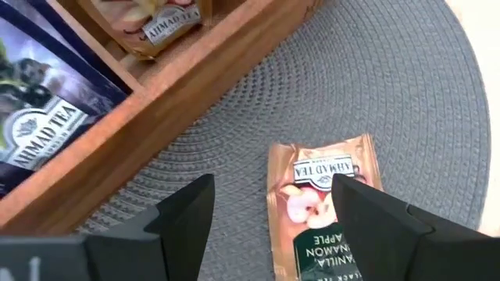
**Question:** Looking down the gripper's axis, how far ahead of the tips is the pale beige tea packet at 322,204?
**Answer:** 1.9 centimetres

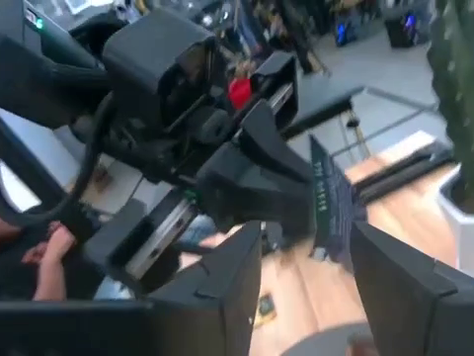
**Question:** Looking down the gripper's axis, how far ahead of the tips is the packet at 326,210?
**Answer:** 3.3 centimetres

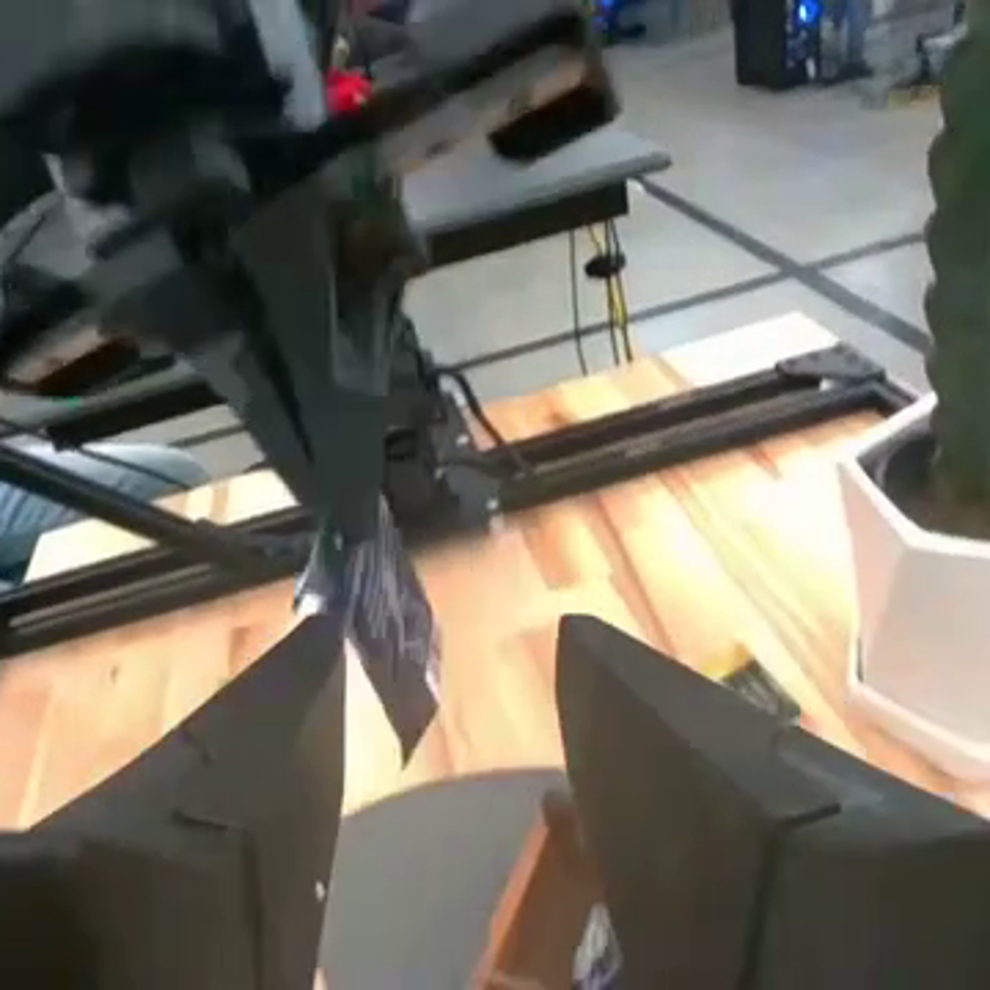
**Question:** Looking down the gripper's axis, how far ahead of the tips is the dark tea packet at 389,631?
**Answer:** 9.4 centimetres

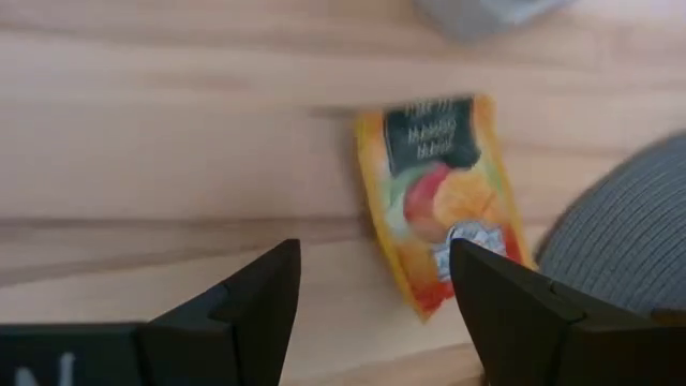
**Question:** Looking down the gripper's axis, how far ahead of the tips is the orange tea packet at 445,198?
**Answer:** 3.1 centimetres

